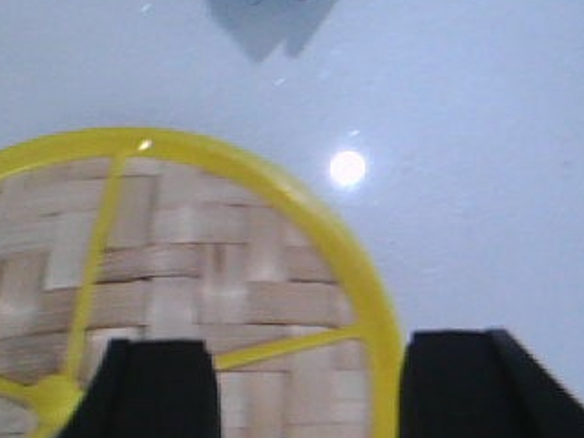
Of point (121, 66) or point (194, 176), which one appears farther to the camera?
point (121, 66)

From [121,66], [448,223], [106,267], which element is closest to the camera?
[106,267]

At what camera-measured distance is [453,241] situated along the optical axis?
47.1cm

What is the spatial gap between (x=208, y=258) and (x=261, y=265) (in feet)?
0.064

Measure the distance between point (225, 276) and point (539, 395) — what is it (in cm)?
23.1

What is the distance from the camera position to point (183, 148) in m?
0.347

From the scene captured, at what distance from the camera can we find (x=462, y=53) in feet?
1.696

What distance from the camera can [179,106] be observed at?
1.652 ft

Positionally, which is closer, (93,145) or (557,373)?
(93,145)

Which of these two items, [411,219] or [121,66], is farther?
[121,66]

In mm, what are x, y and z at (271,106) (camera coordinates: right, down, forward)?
(-12, -63, 503)

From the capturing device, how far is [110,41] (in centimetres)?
52.0

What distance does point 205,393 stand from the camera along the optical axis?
4.02 inches

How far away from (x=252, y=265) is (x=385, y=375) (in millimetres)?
61

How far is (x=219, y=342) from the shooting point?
31.3 centimetres

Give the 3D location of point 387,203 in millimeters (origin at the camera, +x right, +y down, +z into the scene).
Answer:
(51, -8, 480)

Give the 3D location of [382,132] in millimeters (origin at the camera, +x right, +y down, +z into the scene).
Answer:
(50, -48, 497)

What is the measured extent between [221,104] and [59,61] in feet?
0.324

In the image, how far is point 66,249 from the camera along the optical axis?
0.323 meters

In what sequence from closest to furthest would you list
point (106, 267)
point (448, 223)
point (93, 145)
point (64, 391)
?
point (64, 391), point (106, 267), point (93, 145), point (448, 223)

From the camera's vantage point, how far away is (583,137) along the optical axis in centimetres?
49.5

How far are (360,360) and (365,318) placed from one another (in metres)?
0.015

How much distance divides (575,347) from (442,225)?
0.290 ft
